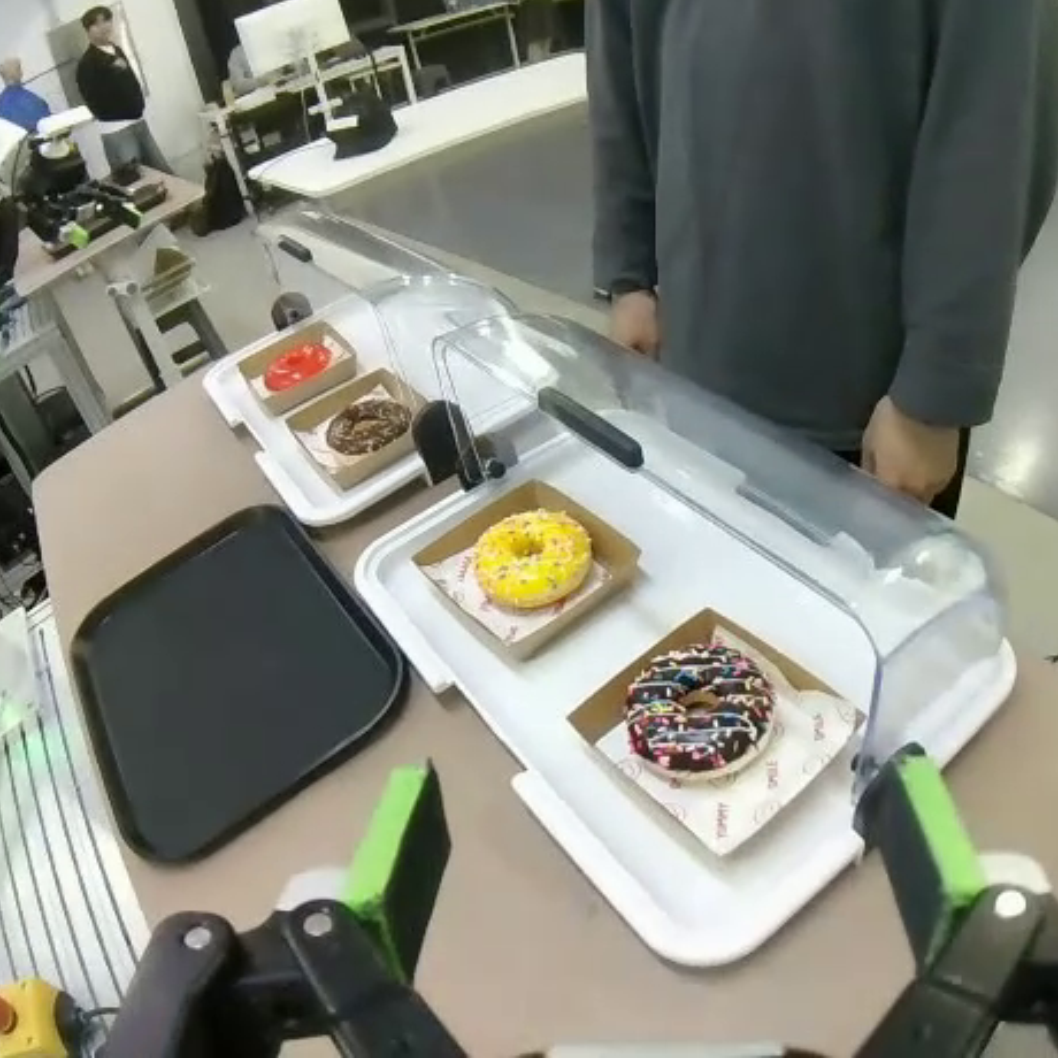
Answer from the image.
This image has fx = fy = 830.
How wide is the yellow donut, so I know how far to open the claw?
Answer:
3.4 inches wide.
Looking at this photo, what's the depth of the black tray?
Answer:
24.9 inches.
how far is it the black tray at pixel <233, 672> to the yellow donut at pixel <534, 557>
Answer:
Estimated: 10.9 inches.
